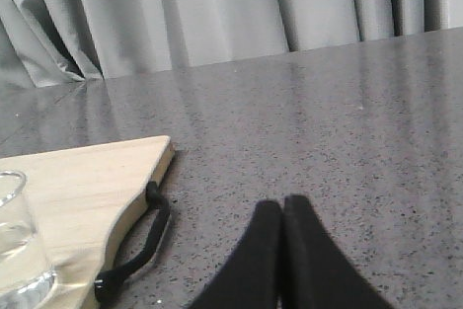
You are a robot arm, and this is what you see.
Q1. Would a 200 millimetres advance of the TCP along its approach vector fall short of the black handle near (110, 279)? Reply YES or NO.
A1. NO.

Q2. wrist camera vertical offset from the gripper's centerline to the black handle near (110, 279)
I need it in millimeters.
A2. Down: 111 millimetres.

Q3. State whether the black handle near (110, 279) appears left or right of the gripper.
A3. Left.

